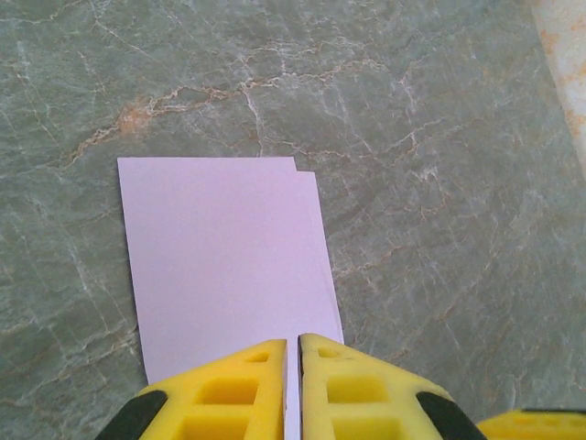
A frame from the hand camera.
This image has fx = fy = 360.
please estimate depth for pixel column 369, row 115
(1) 25 cm
(2) 12 cm
(1) 25 cm
depth from camera for pixel column 50, row 413
(1) 12 cm
(2) 8 cm
(3) 4 cm
(4) 6 cm
(1) 12 cm
What's the z-distance of pixel column 240, row 300 from the camera?
(1) 24 cm
(2) 16 cm
(3) 11 cm
(4) 36 cm
(2) 16 cm
Checking: how far is pixel column 36, row 33 from my camera right now?
(1) 3 cm
(2) 2 cm
(3) 14 cm
(4) 7 cm
(3) 14 cm
How long would a straight line from pixel column 147, row 326 to pixel column 240, row 300 be?
(1) 7 cm
(2) 4 cm
(2) 4 cm
Identify the one closer to the camera: pixel column 147, row 326 or pixel column 425, row 51.
(1) pixel column 147, row 326
(2) pixel column 425, row 51
(1) pixel column 147, row 326
Checking: how far is pixel column 52, row 280 from my camera right now?
(1) 13 cm
(2) 6 cm
(1) 13 cm
